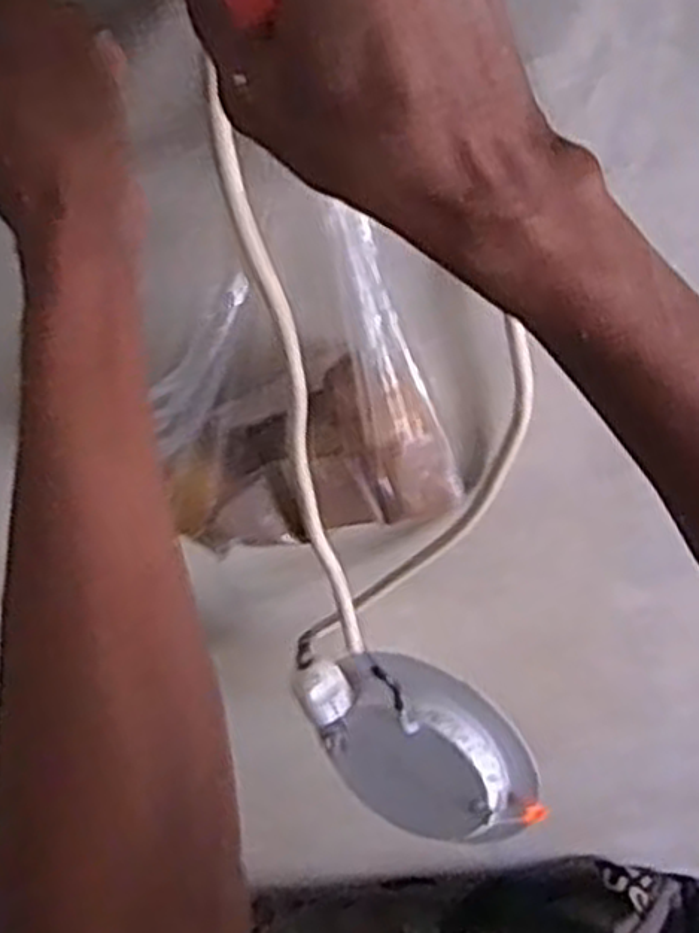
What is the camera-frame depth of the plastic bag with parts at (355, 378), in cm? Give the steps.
Edge pixels: (324, 205), (433, 518)
True span parallel to the image plane: about 16.0 cm
Apparent span = sqrt((433 - 324)^2 + (518 - 205)^2) = 331 px
Focal length: about 1080 px
Distance = focal length * true span / apparent span = 1080 * 16.0 / 331 = 52.2 cm
